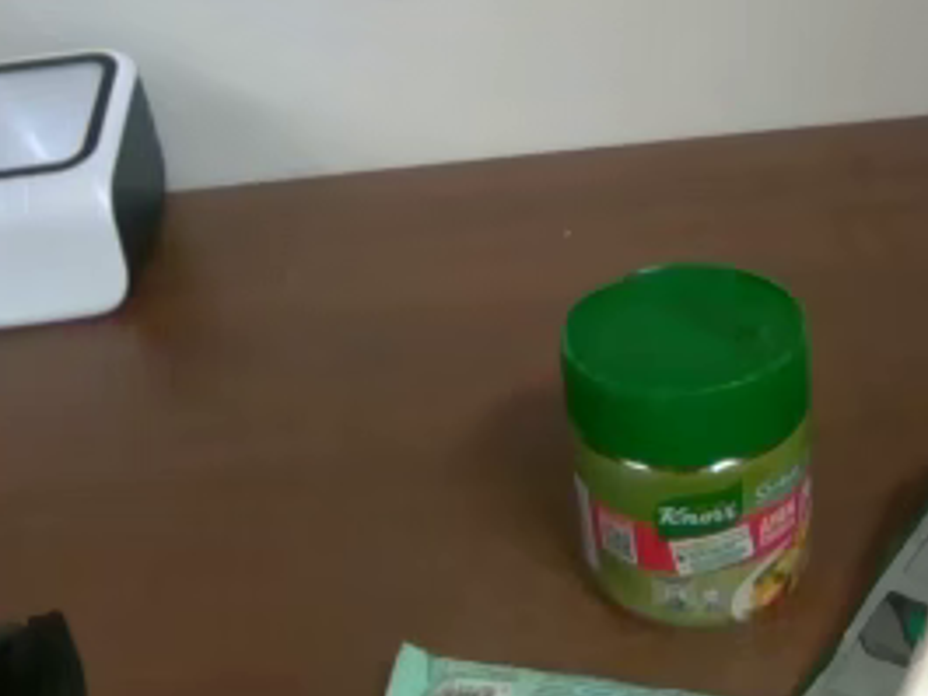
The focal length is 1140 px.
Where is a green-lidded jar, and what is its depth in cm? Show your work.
Position in the image: (681, 341)
Opposite edges: (682, 266), (691, 623)
Span in the image = sqrt((691 - 682)^2 + (623 - 266)^2) = 357 px
Physical span: about 9.8 cm
Distance from the camera = focal length * physical span / span in the image = 1140 * 9.8 / 357 = 31.3 cm
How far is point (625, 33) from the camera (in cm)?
59.9
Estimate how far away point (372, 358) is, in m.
0.46
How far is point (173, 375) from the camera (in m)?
0.46
